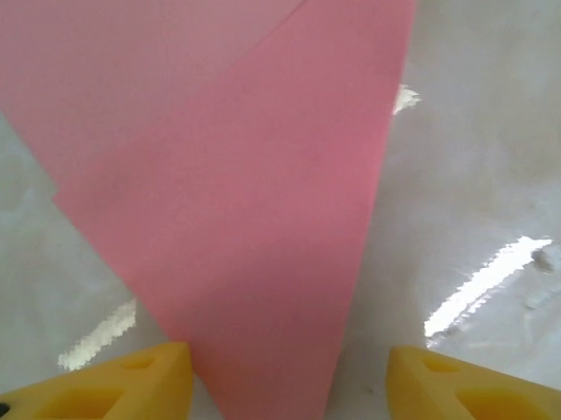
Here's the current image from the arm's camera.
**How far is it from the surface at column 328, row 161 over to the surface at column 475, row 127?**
approximately 3.8 centimeters

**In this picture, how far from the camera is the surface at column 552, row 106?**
approximately 10.1 centimeters

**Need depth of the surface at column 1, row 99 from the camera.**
approximately 10.0 centimeters

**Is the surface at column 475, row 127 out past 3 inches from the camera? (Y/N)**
Y

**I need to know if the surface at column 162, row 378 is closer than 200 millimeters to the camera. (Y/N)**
Y

